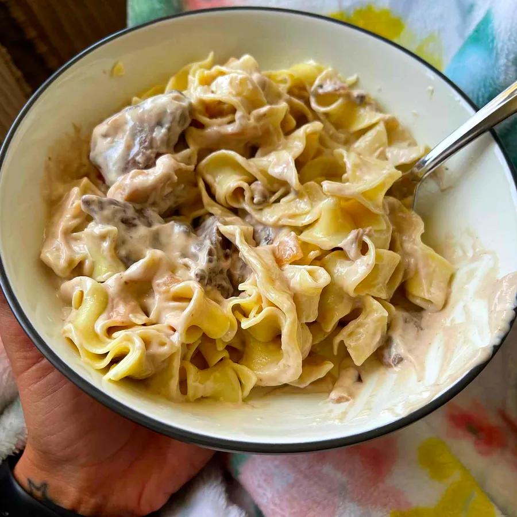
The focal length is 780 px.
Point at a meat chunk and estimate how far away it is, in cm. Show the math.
Position in the image: (138, 228)
Opposite edges: (81, 204), (188, 249)
Size in pixels = √((188 − 81)² + (249 − 204)²) = 116 px
Physical size ≈ 4.0 cm
Distance from the camera = focal length × physical size / size in pixels = 780 × 4.0 / 116 = 26.9 cm
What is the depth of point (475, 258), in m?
0.278
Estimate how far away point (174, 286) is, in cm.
25.9
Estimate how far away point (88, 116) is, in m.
0.300
